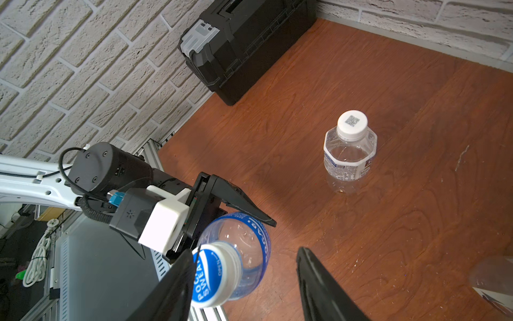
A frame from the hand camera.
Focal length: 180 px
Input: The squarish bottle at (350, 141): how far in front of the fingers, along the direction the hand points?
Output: Approximately 13.6 cm.
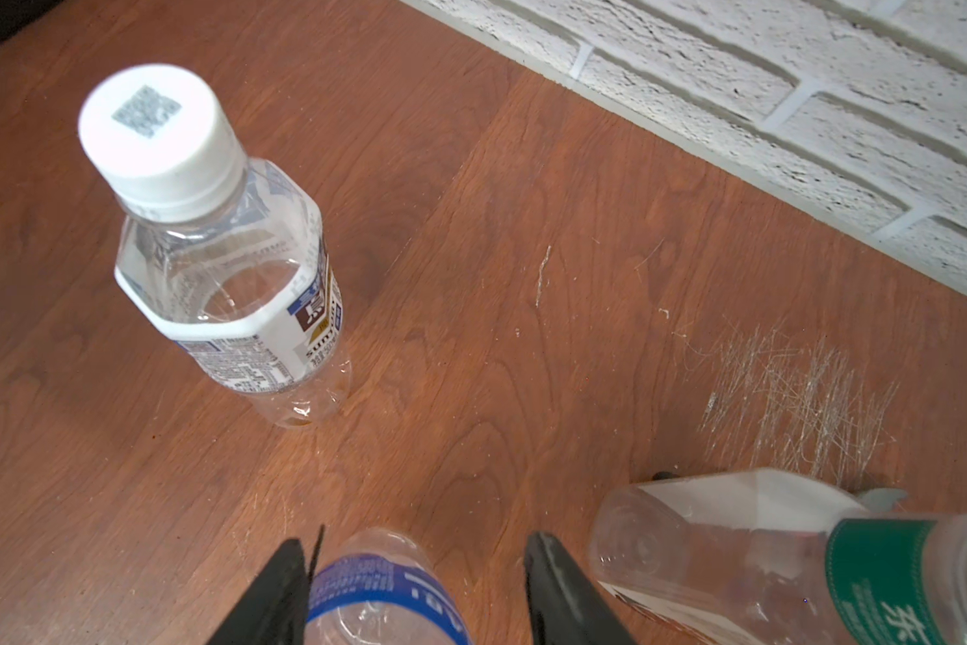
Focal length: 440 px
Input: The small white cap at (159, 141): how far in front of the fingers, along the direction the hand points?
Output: Approximately 3.3 cm.
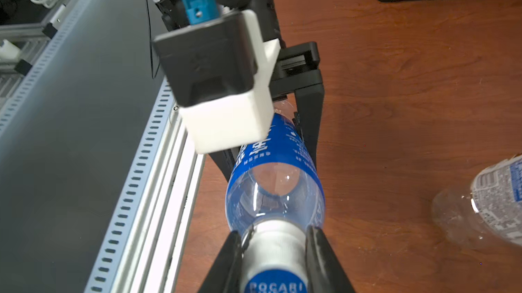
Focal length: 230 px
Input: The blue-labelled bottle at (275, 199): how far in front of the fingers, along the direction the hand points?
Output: Approximately 1.5 cm.
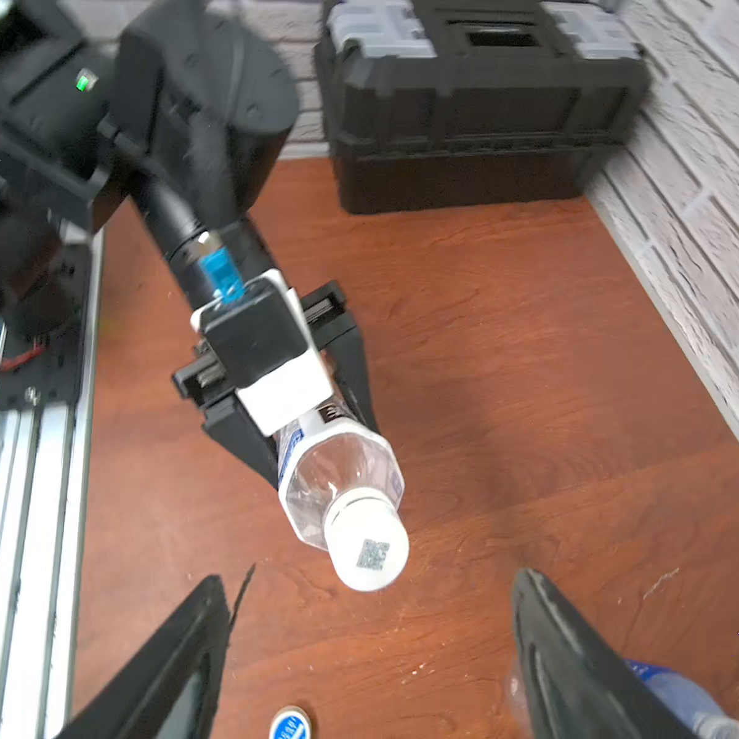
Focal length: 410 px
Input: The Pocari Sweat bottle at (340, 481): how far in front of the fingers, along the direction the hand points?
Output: Approximately 6.8 cm.
